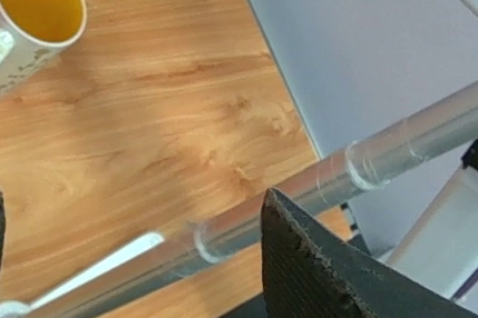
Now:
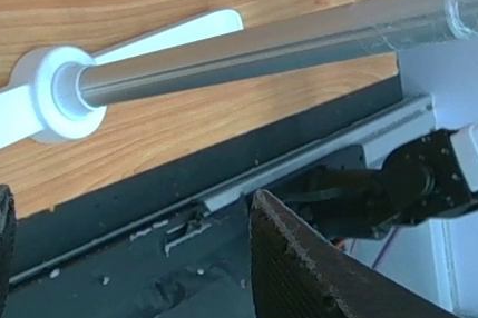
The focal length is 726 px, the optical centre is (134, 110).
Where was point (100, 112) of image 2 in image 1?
out of view
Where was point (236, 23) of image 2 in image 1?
[159, 242]
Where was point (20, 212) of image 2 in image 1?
out of view
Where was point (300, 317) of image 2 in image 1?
on the gripper
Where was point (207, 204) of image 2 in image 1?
out of view
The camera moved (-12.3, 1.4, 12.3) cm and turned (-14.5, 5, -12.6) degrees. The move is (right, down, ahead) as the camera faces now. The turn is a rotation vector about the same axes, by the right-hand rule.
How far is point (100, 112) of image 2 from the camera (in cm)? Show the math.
In image 1: out of view, so can't triangulate
Depth ≈ 44.9 cm
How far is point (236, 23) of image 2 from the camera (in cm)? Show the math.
In image 1: (159, 242)
Lens distortion: small
With the camera's turn undone = (159, 242) rotated by (14.5, -5, 12.6) degrees = (87, 53)
Parallax in x = 87 − 236 = -149 px
Pixels from centre = 87 − 134 = -47 px
Depth = (focal length × move right − pixels from centre × move ahead) ÷ parallax = (726 × (-12.3) − (-47) × 12.3) ÷ (-149) = (-8929.8 − (-578.1)) ÷ (-149) = -8351.7 ÷ (-149) = 56.1 cm
